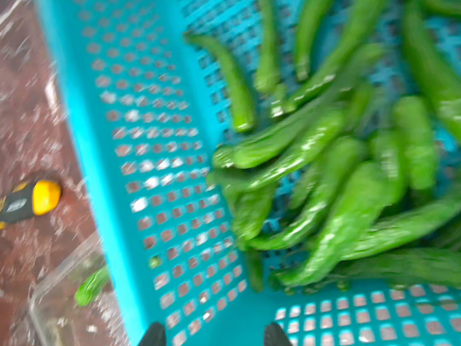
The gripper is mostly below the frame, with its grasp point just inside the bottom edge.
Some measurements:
From the wrist cam's point of view, where is the small green pepper at [240, 96] relative to the gripper's aim, horizontally and vertically? Answer in a sentence.
Answer: In its own frame, the gripper should go toward the small green pepper at [240, 96] by 1.9 cm right and 4.1 cm up.
what's the side-to-side gap from the fingers to the yellow-and-black tool handle
Answer in a sentence.
Answer: For the fingers to line up with the yellow-and-black tool handle, the hand should shift 19.9 cm left.
Compute the distance along the gripper's forward axis from the finger tips to the small green pepper at [240, 96]. Answer in a sentence.
Answer: The approach-axis offset between the TCP and the small green pepper at [240, 96] is 15.2 cm.
